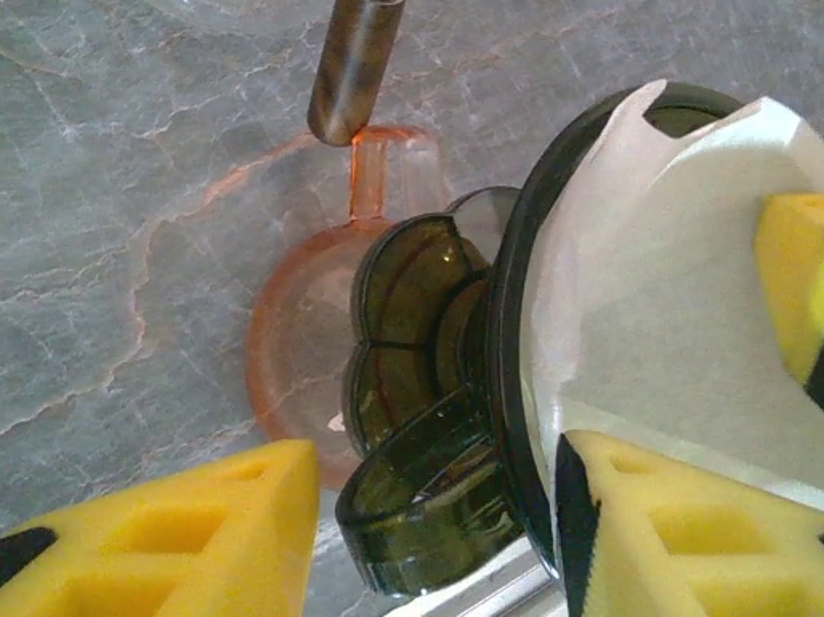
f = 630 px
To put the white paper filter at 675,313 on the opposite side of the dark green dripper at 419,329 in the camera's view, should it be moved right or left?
left
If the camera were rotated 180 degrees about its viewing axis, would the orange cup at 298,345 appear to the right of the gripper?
yes
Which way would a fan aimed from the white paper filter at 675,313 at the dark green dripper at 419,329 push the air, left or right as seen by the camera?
left
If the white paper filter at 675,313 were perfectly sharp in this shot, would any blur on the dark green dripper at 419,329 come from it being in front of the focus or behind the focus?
behind the focus
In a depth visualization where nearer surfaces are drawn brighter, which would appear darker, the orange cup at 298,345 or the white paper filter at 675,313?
the orange cup
